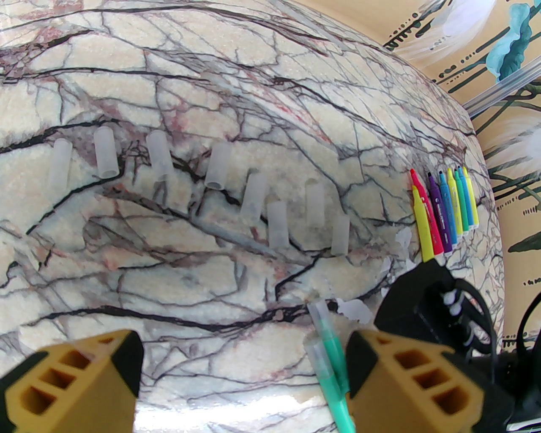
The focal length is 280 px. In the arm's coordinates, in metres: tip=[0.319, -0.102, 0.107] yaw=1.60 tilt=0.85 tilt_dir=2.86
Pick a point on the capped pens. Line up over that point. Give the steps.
Capped pens: pixel (331, 363)
Where the gripper would land: (183, 318)
Offset right in the image: about 0.120 m
Offset up in the image: about -0.048 m
Image right, in the arm's axes = (cos(yaw), sin(yaw)) = (cos(1.60), sin(1.60)) = (-0.029, 1.000)
Image up, in the arm's axes = (-sin(yaw), cos(yaw)) = (-1.000, -0.029)
Move = offset right * image right + offset up * image up = 0.120 * (-0.029, 1.000) + (-0.048) * (-1.000, -0.029) = (0.045, 0.121) m
Goal = tip + move = (0.319, -0.102) + (0.045, 0.121) = (0.364, 0.019) m
Length of the move = sqrt(0.045^2 + 0.121^2) = 0.129 m
Lined up before the move (within 0.02 m)? 0.129 >= 0.02, so no
